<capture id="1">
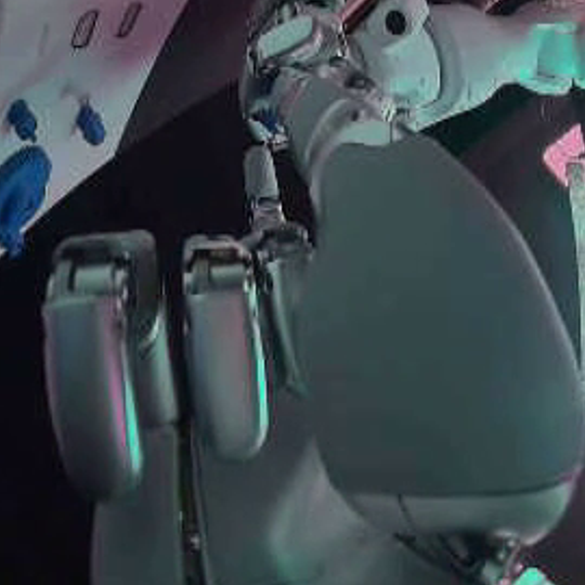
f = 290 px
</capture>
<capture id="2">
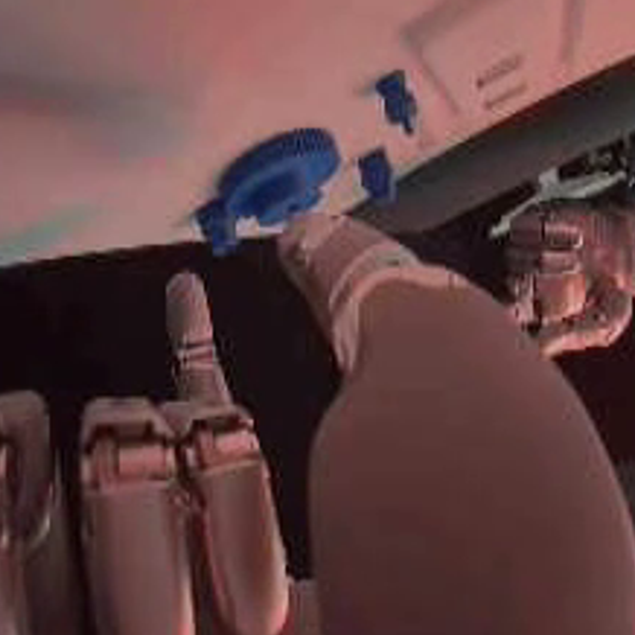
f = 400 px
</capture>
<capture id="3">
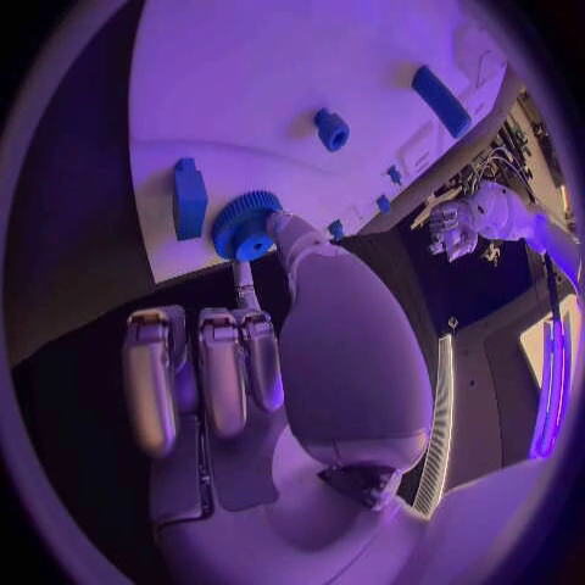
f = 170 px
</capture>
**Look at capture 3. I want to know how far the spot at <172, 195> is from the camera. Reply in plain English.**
From the lens, the spot at <172, 195> is about 6.9 centimetres away.

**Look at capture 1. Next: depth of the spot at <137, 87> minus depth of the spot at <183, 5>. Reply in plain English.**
The spot at <137, 87> is more remote from the camera than the spot at <183, 5> by 5.5 centimetres.

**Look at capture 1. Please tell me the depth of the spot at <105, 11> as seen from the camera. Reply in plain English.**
The spot at <105, 11> appears at a camera distance of 11.7 centimetres.

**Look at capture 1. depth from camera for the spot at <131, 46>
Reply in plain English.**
The distance from the camera to the spot at <131, 46> comes out to 17.0 centimetres.

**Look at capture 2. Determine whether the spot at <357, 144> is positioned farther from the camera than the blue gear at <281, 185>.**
yes

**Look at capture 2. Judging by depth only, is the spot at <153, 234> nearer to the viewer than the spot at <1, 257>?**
no

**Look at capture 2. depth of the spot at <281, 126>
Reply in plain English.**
The distance from the camera to the spot at <281, 126> is 15.8 centimetres.

